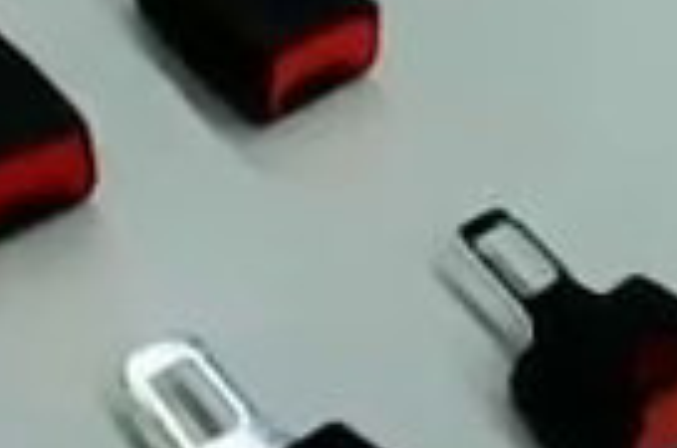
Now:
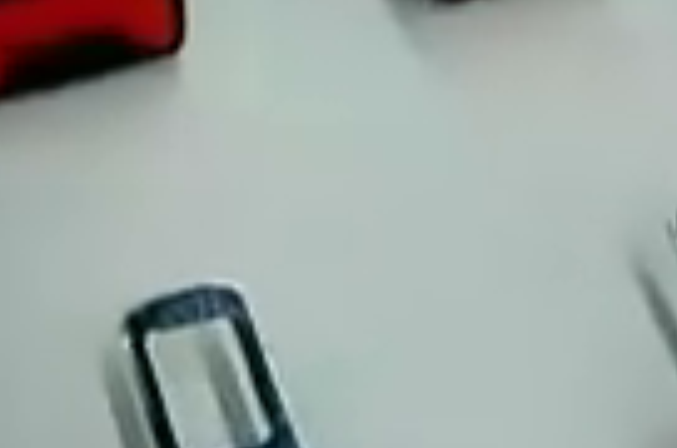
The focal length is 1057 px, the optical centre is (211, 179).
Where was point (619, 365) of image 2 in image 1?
[441, 333]
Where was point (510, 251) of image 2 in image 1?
[349, 279]
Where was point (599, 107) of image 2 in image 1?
[382, 173]
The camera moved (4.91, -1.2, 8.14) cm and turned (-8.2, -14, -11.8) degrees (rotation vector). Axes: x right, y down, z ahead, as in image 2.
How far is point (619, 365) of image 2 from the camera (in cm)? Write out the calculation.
Match in image 1: (441, 333)
Lens distortion: too large to triangulate
Depth ≈ 18.1 cm
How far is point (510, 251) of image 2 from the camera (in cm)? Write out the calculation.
Match in image 1: (349, 279)
Lens distortion: too large to triangulate
Depth ≈ 19.4 cm
